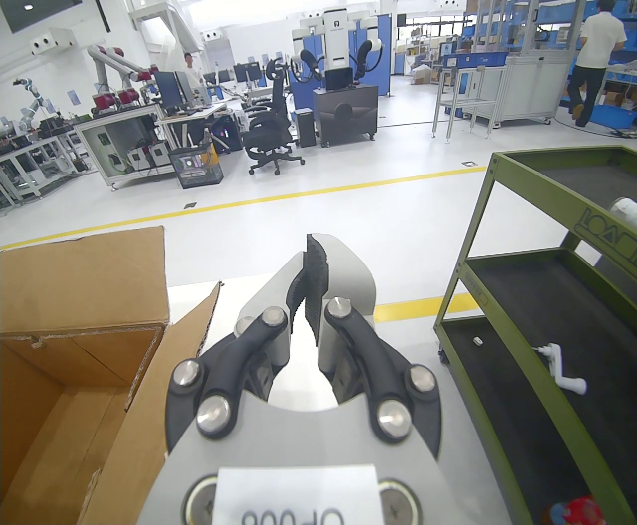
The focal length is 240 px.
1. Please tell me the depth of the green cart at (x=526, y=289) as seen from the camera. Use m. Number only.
0.65
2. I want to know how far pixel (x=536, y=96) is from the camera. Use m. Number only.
2.79
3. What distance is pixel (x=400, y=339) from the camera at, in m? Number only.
1.06
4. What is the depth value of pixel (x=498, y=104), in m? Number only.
2.59
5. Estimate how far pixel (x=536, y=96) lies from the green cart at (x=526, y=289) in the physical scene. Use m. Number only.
3.95
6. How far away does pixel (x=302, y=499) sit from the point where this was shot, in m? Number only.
0.05
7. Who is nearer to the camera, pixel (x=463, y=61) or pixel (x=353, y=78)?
pixel (x=463, y=61)
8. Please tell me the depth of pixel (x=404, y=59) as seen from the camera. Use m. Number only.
5.70
